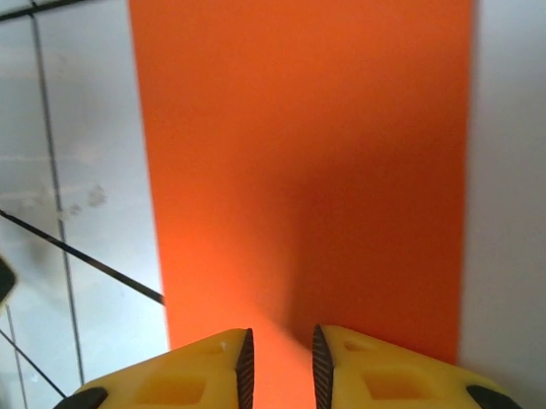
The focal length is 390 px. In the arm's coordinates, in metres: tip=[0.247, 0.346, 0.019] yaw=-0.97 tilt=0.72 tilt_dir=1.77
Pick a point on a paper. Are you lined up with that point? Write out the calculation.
Paper: pixel (296, 140)
Going straight down, the gripper lands at: (301, 334)
Gap right in the image ≈ 0.000 m
Gap up in the image ≈ 0.048 m
Image right, in the arm's axes = (cos(yaw), sin(yaw)) = (cos(-0.97), sin(-0.97)) = (0.565, -0.825)
Image up, in the arm's axes = (-sin(yaw), cos(yaw)) = (0.825, 0.565)
Move = gap right * image right + gap up * image up = 0.000 * (0.565, -0.825) + 0.048 * (0.825, 0.565) = (0.040, 0.027) m
New position = tip + move = (0.247, 0.346) + (0.040, 0.027) = (0.287, 0.373) m
Length of the move = sqrt(0.040^2 + 0.027^2) = 0.048 m
Lined up (within 0.02 m)? 0.048 >= 0.02, so no
